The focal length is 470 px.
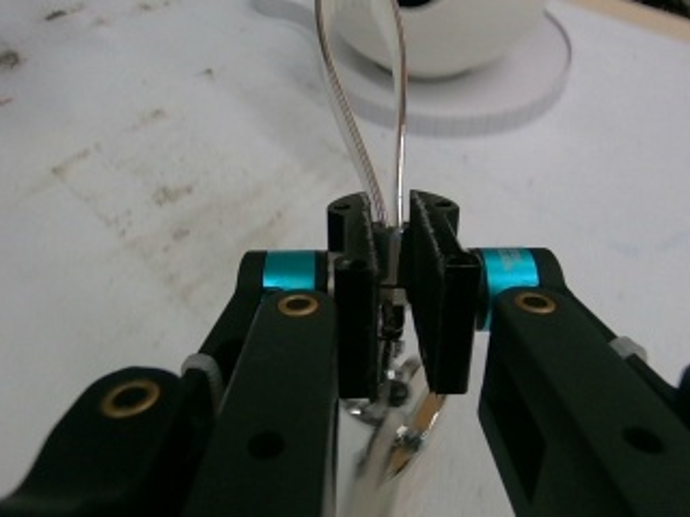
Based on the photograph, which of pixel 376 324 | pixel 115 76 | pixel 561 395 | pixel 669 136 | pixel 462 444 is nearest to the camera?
pixel 561 395

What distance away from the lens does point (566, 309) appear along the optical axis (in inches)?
2.89

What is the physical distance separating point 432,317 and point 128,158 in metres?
0.24

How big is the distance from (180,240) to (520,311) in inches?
7.70

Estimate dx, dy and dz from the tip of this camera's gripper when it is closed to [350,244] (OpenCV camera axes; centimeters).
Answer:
(-0.9, -0.9, -1.2)

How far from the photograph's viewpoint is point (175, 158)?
271 mm

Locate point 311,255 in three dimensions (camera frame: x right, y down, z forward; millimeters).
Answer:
(-7, -1, 96)

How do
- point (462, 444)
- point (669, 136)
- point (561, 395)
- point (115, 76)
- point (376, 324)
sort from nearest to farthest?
point (561, 395) → point (376, 324) → point (462, 444) → point (669, 136) → point (115, 76)

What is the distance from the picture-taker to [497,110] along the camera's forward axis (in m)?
0.27

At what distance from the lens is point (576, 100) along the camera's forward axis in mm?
291

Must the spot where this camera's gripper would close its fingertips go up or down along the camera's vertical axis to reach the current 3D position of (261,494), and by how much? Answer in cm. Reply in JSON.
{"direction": "down", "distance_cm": 1.6}

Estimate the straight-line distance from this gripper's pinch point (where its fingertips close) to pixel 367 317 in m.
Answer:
0.02

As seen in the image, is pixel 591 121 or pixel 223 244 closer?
pixel 223 244

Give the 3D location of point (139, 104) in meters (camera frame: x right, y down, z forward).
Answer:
(-0.134, -0.100, 0.305)

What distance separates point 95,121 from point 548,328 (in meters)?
0.31

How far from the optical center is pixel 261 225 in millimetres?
237

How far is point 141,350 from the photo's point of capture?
0.20 m

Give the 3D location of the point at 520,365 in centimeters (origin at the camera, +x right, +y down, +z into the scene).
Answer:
(2.5, 1.5, 6.7)

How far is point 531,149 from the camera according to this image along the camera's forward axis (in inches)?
10.47

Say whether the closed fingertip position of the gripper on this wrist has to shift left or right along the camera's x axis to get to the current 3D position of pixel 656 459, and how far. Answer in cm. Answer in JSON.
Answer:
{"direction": "right", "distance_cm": 2.2}

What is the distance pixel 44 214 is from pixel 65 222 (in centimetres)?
1.6

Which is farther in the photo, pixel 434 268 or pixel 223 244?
pixel 223 244

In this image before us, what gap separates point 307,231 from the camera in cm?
23.3

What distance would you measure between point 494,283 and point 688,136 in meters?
0.26

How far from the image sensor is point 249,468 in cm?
4.8

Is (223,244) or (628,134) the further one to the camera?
(628,134)

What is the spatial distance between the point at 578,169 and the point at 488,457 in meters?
0.17
